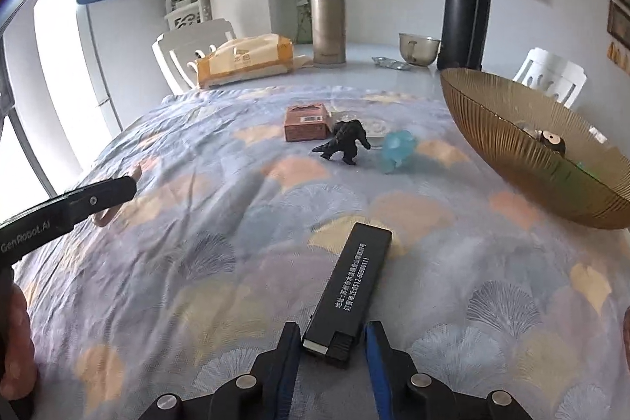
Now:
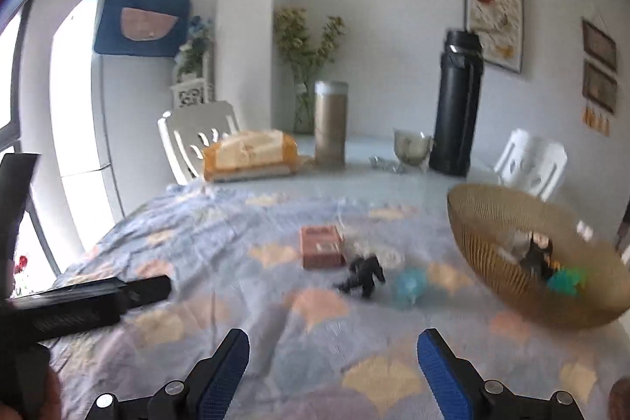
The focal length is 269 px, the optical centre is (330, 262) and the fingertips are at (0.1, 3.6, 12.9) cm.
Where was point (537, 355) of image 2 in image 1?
[544, 244]
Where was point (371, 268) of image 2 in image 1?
[355, 134]
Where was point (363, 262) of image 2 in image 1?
[344, 125]
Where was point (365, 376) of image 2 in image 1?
[337, 233]
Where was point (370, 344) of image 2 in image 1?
[348, 202]
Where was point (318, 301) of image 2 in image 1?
[297, 167]
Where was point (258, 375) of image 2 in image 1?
[224, 236]
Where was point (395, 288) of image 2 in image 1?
[381, 153]
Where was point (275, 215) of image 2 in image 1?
[266, 103]
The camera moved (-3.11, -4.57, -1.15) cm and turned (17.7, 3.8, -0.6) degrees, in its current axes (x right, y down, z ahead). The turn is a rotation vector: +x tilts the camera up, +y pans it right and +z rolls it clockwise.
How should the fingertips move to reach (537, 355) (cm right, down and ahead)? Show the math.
Same point in image 1: (544, 244)
Lens distortion: too large to triangulate
Estimated depth ~ 17.7 cm
Right of the camera ~ 18.6 cm
Down from the camera ~ 8.4 cm
From the fingertips = (right, down, depth) - fingertips = (18.6, 8.4, 17.7) - (0.1, 3.6, 12.9) = (18.5, 4.8, 4.8) cm
Between the fingers? no
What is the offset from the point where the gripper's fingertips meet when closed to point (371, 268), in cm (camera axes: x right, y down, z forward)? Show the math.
Same point in image 1: (355, 134)
Lens distortion: too large to triangulate
Estimated depth ~ 22.9 cm
Right of the camera = (x - centre x) * depth / focal length = (371 - 330) * 22.9 / 269 = 3.5 cm
Down from the camera = (y - centre y) * depth / focal length = (268 - 262) * 22.9 / 269 = 0.5 cm
From the fingertips = (right, down, depth) - fingertips = (3.5, 0.5, 22.9) - (0.1, 3.6, 12.9) = (3.4, -3.1, 10.0) cm
Between the fingers? no
